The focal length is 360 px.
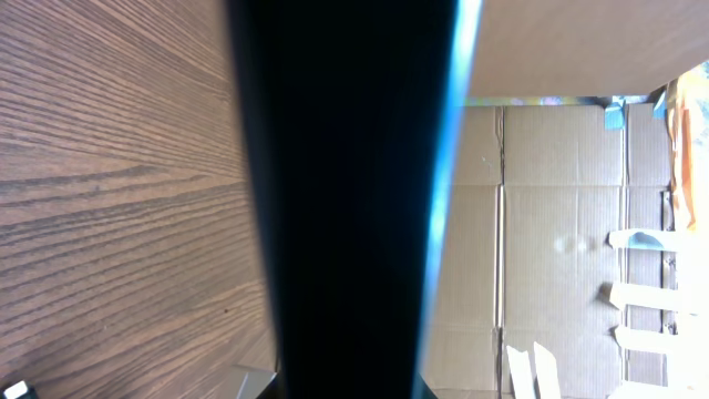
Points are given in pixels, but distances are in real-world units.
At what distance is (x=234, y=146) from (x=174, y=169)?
107 mm

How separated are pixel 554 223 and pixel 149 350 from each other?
97.5 cm

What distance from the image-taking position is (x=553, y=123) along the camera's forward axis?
953 millimetres

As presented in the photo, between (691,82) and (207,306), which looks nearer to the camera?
(207,306)

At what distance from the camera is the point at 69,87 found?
0.659ft

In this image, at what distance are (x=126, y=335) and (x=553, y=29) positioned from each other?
27.76 inches

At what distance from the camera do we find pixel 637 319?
930 mm

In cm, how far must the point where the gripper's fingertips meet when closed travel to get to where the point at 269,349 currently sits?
45.9

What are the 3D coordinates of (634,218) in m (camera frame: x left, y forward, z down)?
(-0.726, 0.928, 0.049)

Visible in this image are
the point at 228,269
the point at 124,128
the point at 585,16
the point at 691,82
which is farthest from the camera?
the point at 691,82

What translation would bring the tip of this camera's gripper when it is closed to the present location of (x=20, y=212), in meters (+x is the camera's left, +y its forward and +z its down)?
(0.165, 0.081, -0.028)

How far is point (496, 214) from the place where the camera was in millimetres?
977

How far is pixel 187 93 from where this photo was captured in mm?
310

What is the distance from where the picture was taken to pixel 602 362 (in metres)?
0.944

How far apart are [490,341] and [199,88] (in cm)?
96.8

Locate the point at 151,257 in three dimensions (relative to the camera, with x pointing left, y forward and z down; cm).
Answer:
(15.2, 26.6, 4.3)

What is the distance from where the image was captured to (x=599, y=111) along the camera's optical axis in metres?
0.937

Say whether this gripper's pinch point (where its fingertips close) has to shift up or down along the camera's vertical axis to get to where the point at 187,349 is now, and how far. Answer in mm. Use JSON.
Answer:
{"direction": "down", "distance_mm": 97}

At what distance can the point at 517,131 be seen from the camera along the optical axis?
967 mm

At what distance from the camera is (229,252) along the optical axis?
38.7 centimetres

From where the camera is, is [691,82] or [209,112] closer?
[209,112]

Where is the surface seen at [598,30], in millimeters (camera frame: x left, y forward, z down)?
(-405, 593, -283)

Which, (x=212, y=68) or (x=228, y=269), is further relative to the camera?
(x=228, y=269)

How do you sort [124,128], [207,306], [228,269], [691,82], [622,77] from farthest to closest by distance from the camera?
1. [691,82]
2. [622,77]
3. [228,269]
4. [207,306]
5. [124,128]

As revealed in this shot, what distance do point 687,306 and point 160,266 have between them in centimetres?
120.9

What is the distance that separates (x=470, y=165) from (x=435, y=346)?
513 mm

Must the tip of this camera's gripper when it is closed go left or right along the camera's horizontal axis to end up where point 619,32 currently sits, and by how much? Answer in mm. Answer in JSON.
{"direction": "right", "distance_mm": 446}
